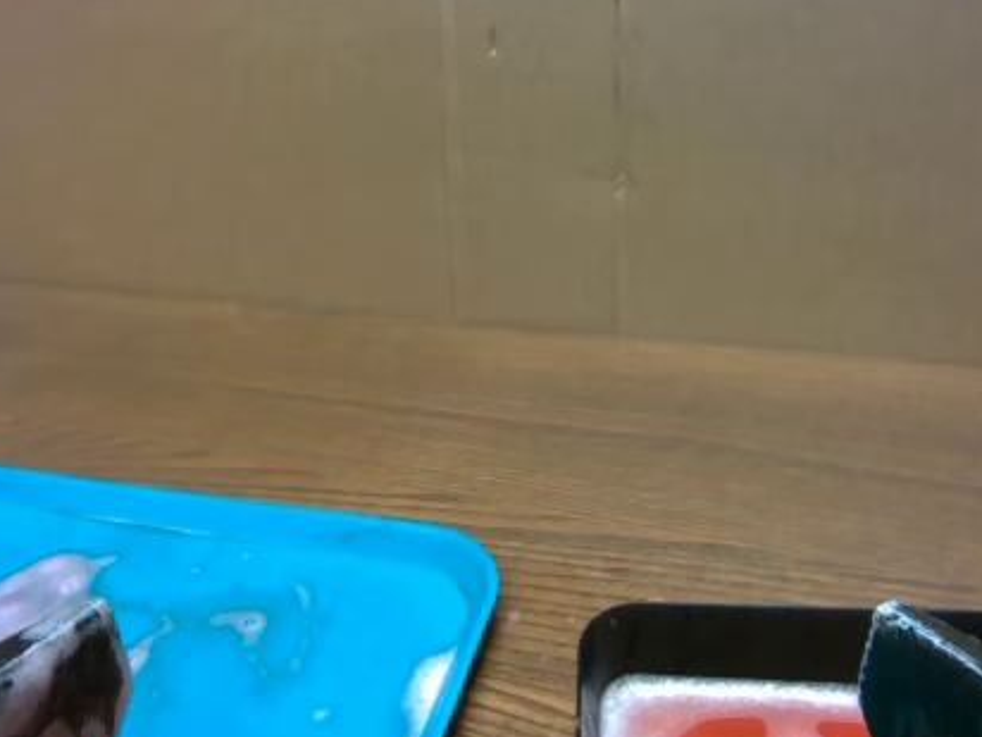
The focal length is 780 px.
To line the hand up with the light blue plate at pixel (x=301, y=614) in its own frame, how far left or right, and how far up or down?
9.1 centimetres left / 19.2 centimetres down
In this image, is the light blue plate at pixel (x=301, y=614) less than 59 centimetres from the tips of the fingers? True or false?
true
